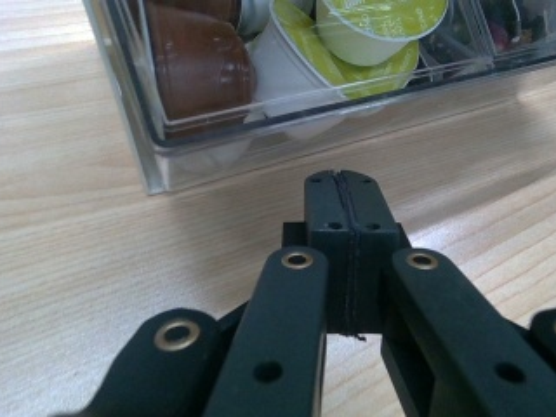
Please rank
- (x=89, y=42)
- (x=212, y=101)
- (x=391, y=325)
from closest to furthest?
(x=391, y=325) < (x=212, y=101) < (x=89, y=42)

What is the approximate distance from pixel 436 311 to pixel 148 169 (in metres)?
0.146

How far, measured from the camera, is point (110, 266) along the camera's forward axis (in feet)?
0.537

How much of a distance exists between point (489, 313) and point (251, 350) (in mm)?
39

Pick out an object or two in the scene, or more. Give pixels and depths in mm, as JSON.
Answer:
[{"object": "brown pod", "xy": [197, 59], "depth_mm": 115}, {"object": "green-lidded pod", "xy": [379, 26], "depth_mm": 129}]

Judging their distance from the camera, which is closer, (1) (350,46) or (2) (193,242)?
(1) (350,46)

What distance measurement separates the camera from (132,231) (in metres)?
0.173

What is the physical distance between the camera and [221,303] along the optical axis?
0.520ft

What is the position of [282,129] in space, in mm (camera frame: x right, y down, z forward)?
(2, -24, 115)

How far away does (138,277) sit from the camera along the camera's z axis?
0.162 m

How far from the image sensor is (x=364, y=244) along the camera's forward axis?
0.283 feet

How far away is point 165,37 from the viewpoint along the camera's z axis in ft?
0.364

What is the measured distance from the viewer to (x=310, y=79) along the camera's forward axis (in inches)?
4.95

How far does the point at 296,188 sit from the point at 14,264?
4.92 inches

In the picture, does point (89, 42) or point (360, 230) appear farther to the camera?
point (89, 42)

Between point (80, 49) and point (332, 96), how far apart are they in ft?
0.620

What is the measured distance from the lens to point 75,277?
0.160 metres

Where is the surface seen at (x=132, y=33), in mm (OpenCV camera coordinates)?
(-40, -48, 106)
